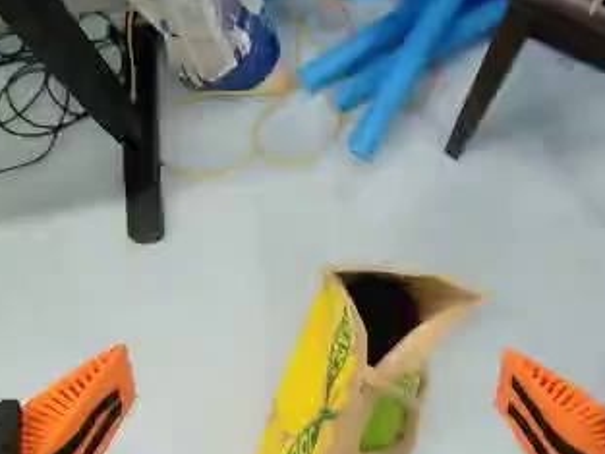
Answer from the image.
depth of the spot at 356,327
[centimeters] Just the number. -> 58.6
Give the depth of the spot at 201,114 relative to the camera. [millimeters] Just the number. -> 1055
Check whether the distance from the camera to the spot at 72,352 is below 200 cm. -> yep
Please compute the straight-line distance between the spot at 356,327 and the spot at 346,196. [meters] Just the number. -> 0.418
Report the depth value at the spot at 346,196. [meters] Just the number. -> 0.957
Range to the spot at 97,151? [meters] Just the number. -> 1.043
